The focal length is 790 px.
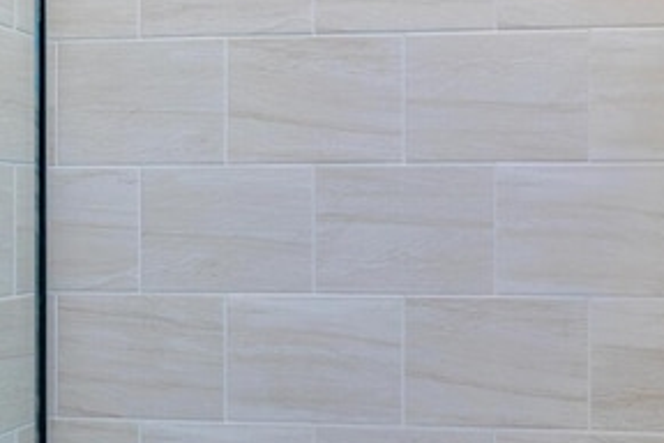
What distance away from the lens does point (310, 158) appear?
1.24m

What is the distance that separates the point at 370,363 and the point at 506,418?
0.22 metres

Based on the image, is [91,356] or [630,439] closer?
[630,439]

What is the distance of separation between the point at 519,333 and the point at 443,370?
0.43ft

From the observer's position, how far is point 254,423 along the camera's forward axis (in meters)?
1.28

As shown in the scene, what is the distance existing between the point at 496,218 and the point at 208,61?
0.52 meters

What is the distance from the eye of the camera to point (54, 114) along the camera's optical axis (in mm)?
1351

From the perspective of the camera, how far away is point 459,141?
3.88 ft

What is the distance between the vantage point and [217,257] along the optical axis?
1.28 m

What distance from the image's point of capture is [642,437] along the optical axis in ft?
3.71

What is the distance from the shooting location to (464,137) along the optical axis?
1181 mm

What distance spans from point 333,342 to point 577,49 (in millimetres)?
585

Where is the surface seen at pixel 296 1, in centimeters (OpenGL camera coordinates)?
(-5, 34, -124)

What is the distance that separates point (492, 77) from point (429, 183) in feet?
0.62

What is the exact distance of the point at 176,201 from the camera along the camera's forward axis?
1299mm

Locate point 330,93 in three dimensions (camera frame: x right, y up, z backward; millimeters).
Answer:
(2, 199, -1232)

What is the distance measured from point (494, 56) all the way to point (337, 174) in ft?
0.99

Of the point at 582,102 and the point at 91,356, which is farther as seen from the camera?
the point at 91,356

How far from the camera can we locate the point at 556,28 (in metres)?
1.14

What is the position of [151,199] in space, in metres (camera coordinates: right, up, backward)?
(-0.28, 0.04, -1.31)
